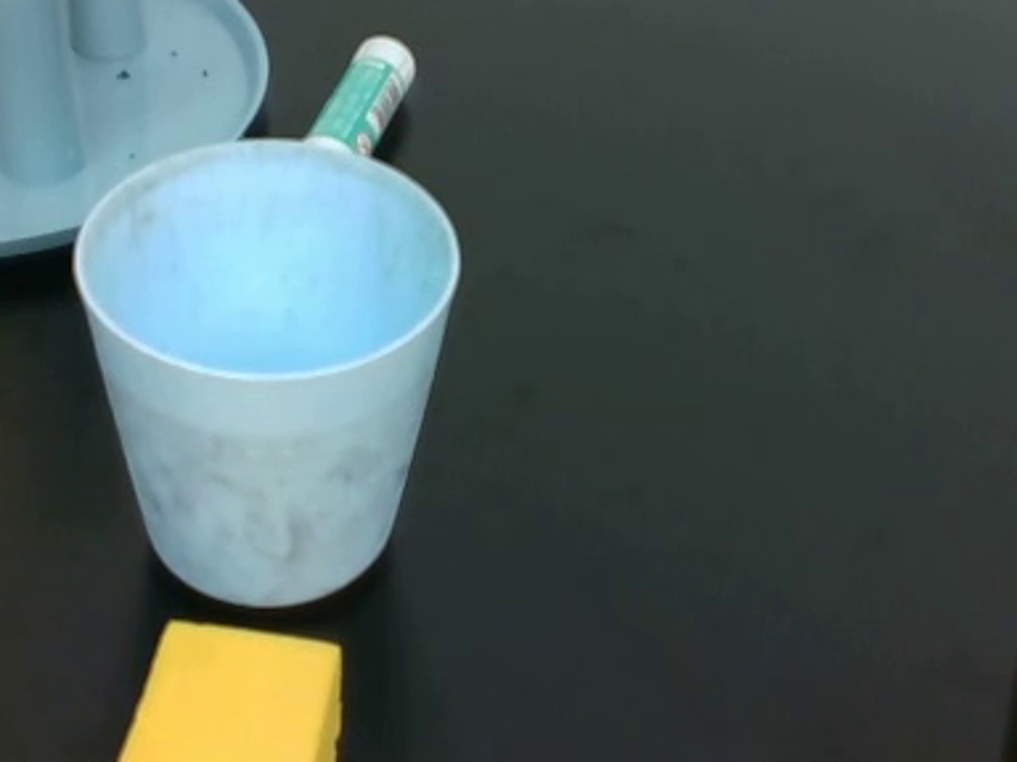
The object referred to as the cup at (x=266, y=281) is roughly 10 cm long.
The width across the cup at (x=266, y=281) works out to 7 cm.
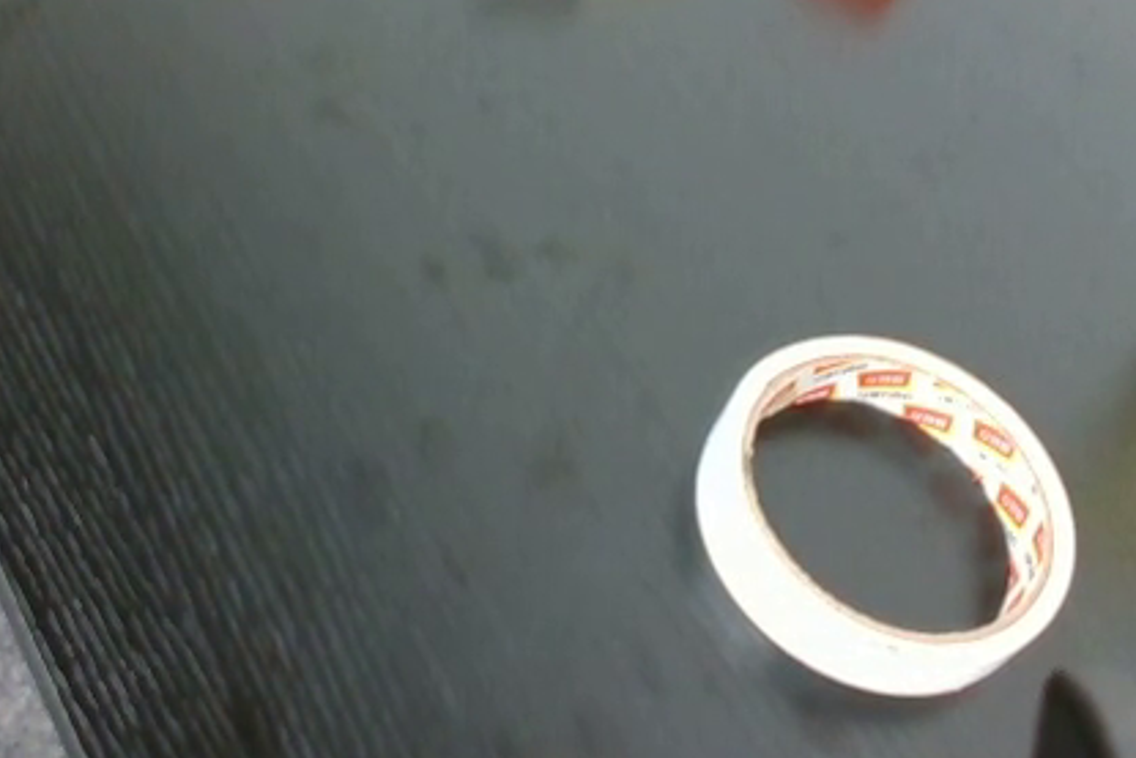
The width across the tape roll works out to 9 cm.
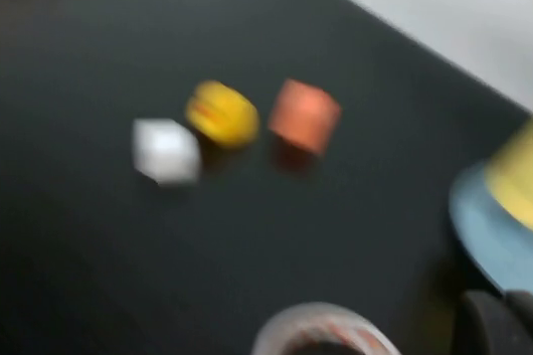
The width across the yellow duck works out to 4 cm.
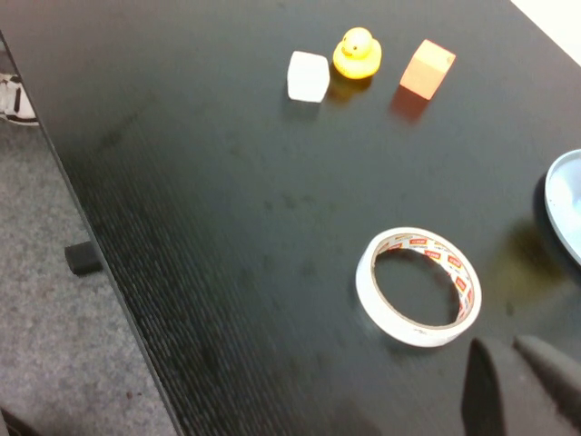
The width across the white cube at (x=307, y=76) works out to 4 cm.
